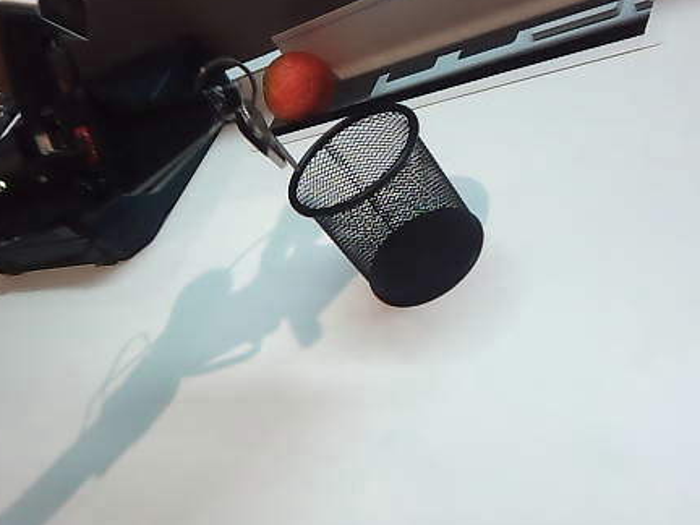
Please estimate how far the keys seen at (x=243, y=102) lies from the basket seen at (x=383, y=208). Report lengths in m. 0.10
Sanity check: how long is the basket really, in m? 0.13
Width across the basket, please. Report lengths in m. 0.08
